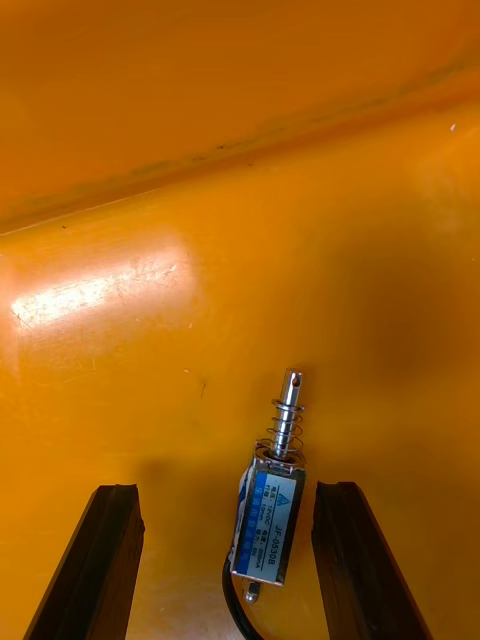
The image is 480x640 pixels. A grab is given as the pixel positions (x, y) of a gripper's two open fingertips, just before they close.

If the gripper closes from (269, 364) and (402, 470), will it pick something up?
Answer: No

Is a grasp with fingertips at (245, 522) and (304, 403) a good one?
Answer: No

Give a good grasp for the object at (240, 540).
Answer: [[210, 446], [339, 480]]

